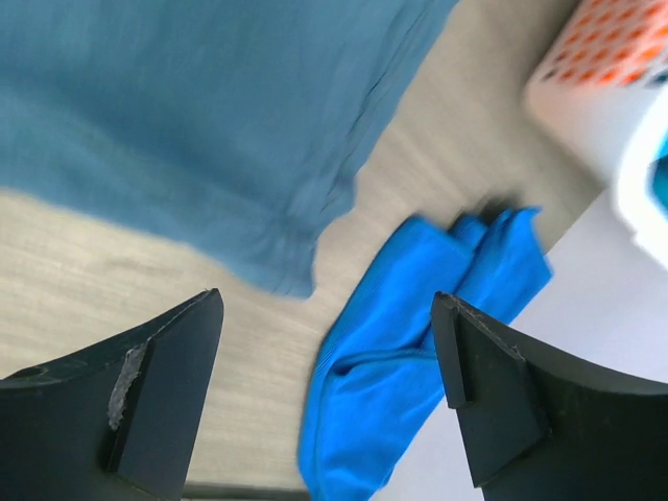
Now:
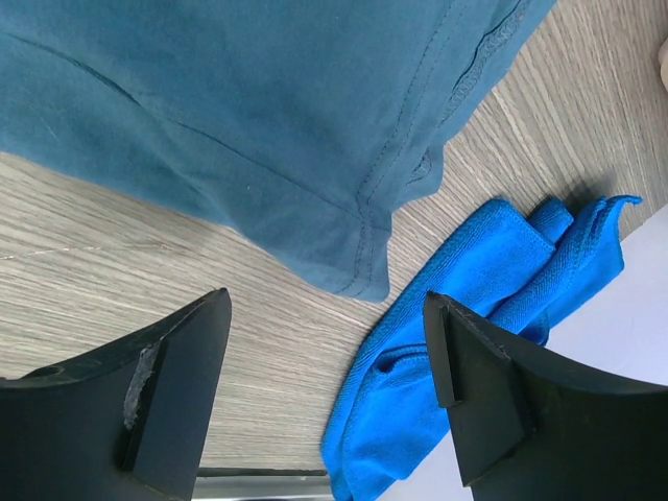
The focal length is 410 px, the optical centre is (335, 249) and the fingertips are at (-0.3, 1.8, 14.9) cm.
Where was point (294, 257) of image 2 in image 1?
[232, 260]
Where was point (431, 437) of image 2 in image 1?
[398, 444]
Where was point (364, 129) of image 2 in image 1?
[281, 165]
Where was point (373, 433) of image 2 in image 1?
[342, 441]
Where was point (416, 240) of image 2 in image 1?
[351, 254]
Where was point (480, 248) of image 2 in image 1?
[408, 259]
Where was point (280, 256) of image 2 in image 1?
[221, 260]
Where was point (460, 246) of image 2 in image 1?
[391, 258]
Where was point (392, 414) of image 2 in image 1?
[358, 421]
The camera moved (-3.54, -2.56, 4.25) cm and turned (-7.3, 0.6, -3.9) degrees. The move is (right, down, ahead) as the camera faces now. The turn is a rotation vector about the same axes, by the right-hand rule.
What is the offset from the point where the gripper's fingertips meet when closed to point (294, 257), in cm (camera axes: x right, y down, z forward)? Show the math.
In image 1: (232, 260)
Lens distortion: small
Corrected for the turn = (232, 260) rotated by (7.3, -0.6, 3.9) degrees = (228, 200)
Disparity in x = 228 - 294 = -66 px
Pixels from centre = 228 - 335 = -107 px
Depth = (focal length × move right - pixels from centre × move ahead) / disparity = (410 × (-3.54) - (-107) × 4.25) / (-66) = (-1451.4 - (-454.75)) / (-66) = -996.65 / (-66) = 15.1 cm
Right of the camera = (x - centre x) × depth / focal length = (294 - 335) × 15.1 / 410 = -1.5 cm
Down from the camera = (y - centre y) × depth / focal length = (257 - 249) × 15.1 / 410 = 0.3 cm
Offset = (right, down, depth) - fingertips = (-1.5, 0.3, 15.1) - (-0.3, 1.8, 14.9) = (-1.2, -1.5, 0.2) cm
Would the fingertips close on that exact spot? maybe
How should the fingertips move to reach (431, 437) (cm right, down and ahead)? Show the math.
In image 1: (398, 444)
Lens distortion: small
Corrected for the turn = (398, 444) rotated by (7.3, -0.6, 3.9) degrees = (380, 387)
Disparity in x = 380 - 431 = -51 px
Pixels from centre = 380 - 335 = 45 px
Depth = (focal length × move right - pixels from centre × move ahead) / disparity = (410 × (-3.54) - 45 × 4.25) / (-51) = (-1451.4 - 191.25) / (-51) = -1642.65 / (-51) = 32.2 cm
Right of the camera = (x - centre x) × depth / focal length = (431 - 335) × 32.2 / 410 = 7.5 cm
Down from the camera = (y - centre y) × depth / focal length = (437 - 249) × 32.2 / 410 = 14.8 cm
Offset = (right, down, depth) - fingertips = (7.5, 14.8, 32.2) - (-0.3, 1.8, 14.9) = (7.8, 13.0, 17.3) cm
Would the fingertips close on that exact spot? no
